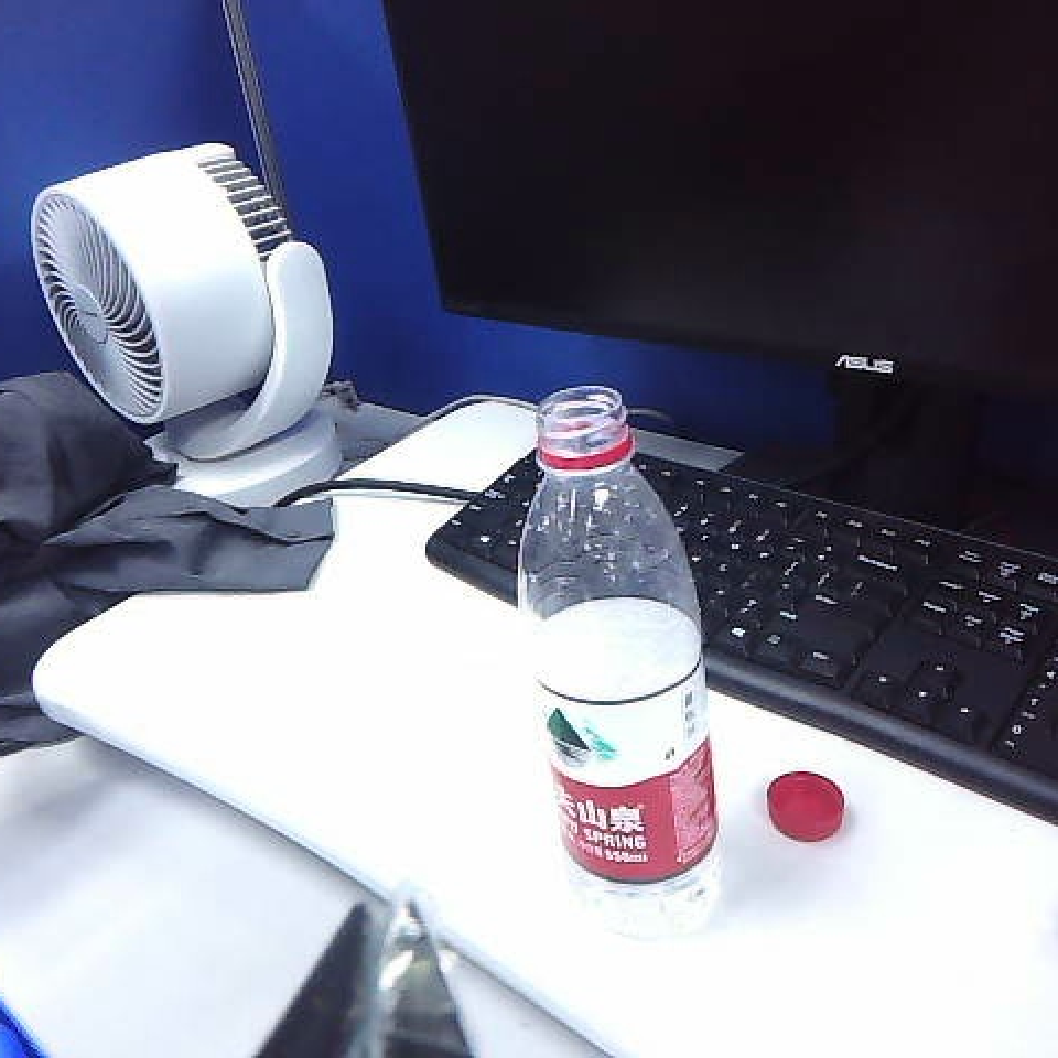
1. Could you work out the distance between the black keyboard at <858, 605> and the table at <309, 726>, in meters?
Approximately 0.301 m
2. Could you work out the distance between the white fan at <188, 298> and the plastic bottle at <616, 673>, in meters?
Approximately 0.519 m
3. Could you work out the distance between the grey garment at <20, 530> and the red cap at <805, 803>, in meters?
Approximately 0.515 m
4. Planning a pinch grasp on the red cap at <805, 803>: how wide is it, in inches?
Approximately 1.3 in
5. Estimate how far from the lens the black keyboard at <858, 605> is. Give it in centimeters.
Approximately 52.8 cm
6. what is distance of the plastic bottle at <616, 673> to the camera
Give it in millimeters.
Approximately 338 mm
